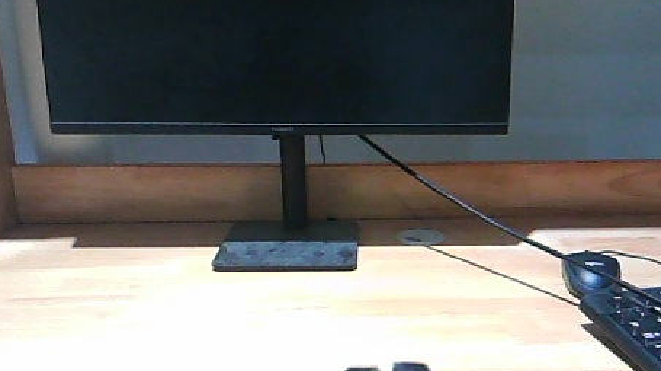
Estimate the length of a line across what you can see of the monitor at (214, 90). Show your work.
Physical size ≈ 53.9 cm
Endpoints: (47, 90), (509, 90)
Apparent size = 509 − 47 = 462 px
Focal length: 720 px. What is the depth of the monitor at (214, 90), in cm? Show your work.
Depth = focal length × physical size / apparent size = 720 × 53.9 / 462 = 84.0 cm
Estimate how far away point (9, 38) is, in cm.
96.9
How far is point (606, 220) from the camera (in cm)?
105.3
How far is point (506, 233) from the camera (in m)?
0.938
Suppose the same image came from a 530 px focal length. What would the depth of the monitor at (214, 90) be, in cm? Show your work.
Depth = focal length × physical size / apparent size = 530 × 53.9 / 462 = 61.8 cm
